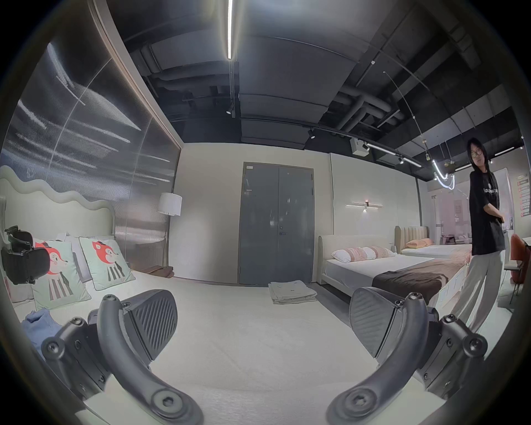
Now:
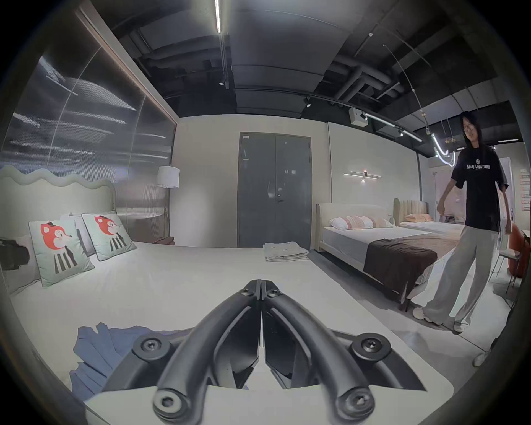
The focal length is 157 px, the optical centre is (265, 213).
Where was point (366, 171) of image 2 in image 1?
[367, 201]
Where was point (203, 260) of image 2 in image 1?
[206, 300]
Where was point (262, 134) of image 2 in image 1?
[266, 164]
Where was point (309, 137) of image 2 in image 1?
[312, 168]
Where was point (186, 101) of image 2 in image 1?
[192, 126]
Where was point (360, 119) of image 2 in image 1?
[361, 149]
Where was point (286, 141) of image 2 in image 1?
[290, 173]
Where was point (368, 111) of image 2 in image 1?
[369, 141]
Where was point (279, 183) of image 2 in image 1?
[281, 213]
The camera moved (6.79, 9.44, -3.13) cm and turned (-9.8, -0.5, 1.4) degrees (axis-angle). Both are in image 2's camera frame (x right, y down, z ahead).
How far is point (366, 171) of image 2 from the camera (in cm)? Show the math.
Match in image 1: (367, 201)
Lens distortion: too large to triangulate
Estimated depth: about 309.0 cm
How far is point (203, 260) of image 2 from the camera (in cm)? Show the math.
Match in image 1: (206, 300)
Lens distortion: too large to triangulate
Estimated depth: about 99.3 cm
